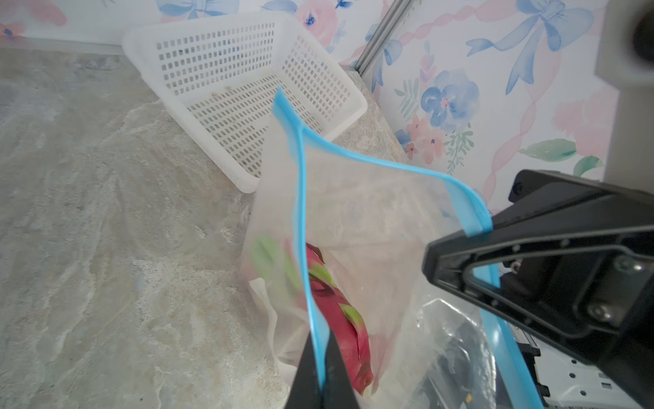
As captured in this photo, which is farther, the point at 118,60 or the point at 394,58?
the point at 394,58

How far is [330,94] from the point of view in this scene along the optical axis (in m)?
0.515

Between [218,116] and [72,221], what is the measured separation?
25.1 cm

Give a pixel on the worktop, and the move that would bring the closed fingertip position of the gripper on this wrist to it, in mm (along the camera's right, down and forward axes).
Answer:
(106,212), offset (-277, -44, 198)

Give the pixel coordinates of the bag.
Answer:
(372,212)

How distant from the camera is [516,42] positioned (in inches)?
19.13

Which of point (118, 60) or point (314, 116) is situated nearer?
point (118, 60)

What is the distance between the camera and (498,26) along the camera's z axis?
49.8 cm

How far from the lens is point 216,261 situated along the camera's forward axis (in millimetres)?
333

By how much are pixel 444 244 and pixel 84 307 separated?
0.362m

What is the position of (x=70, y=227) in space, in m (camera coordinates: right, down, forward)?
(-0.299, 0.022, 0.272)

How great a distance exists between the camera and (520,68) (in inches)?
19.40

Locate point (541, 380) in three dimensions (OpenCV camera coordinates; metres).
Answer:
(0.316, 0.232, 0.330)

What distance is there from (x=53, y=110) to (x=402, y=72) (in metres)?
0.747

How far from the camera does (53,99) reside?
31.2cm

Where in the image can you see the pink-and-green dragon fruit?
(340, 319)

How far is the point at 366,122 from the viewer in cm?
64.0

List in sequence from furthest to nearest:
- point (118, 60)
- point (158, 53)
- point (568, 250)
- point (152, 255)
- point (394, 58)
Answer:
point (394, 58) → point (118, 60) → point (158, 53) → point (152, 255) → point (568, 250)

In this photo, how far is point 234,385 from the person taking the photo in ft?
0.949

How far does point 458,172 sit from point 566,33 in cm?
31.1
